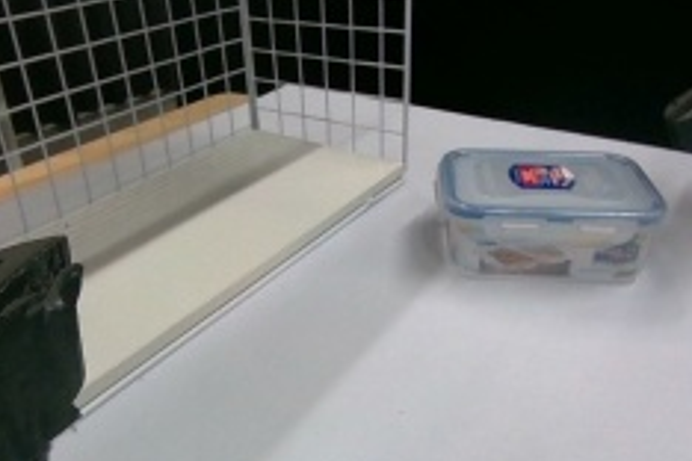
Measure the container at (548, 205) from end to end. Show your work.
Real size ≈ 12.2 cm
Endpoints: (438, 211), (662, 217)
Apparent size = sqrt((662 - 438)^2 + (217 - 211)^2) = 224 px
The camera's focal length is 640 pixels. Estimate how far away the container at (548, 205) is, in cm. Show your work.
Distance = focal length * real size / apparent size = 640 * 12.2 / 224 = 34.9 cm
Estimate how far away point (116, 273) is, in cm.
37.5
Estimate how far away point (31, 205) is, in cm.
47.2
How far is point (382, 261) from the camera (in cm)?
40.7
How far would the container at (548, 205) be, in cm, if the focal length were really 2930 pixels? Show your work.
Distance = focal length * real size / apparent size = 2930 * 12.2 / 224 = 159.6 cm
